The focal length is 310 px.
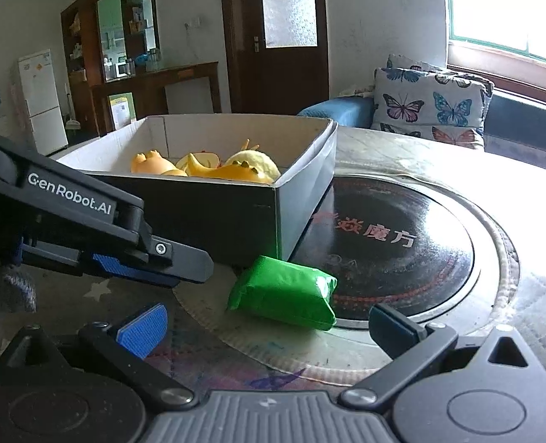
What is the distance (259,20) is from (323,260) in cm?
259.1

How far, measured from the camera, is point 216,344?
172 millimetres

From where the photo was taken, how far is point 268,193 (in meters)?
0.19

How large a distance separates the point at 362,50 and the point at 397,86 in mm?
496

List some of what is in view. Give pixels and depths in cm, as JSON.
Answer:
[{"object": "green wrapped packet", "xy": [285, 292], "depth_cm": 17.5}, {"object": "open cardboard box", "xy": [226, 212], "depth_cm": 20.9}, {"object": "round black hotplate", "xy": [394, 242], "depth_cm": 25.7}, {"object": "butterfly cushion", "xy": [428, 107], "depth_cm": 134.0}]

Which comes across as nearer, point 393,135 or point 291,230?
point 291,230

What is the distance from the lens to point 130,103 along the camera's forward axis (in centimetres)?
347.3

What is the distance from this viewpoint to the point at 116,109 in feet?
11.25

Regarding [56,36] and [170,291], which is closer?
[170,291]

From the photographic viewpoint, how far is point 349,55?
1.76 meters

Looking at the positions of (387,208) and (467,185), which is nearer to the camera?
(387,208)

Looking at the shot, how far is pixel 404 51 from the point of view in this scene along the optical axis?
1.57 m

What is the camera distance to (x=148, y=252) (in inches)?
5.35

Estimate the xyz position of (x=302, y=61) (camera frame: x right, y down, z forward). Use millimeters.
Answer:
(225, -1211, 2141)

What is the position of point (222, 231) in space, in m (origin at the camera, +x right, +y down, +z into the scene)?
(-0.036, 0.007, 0.219)

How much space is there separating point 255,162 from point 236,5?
8.120 ft

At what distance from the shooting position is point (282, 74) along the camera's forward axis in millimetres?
2278

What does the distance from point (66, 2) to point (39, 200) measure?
509.1 cm
